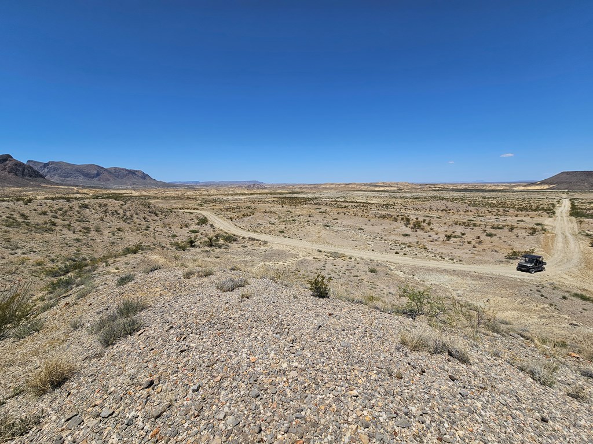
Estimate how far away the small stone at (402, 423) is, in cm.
467.6
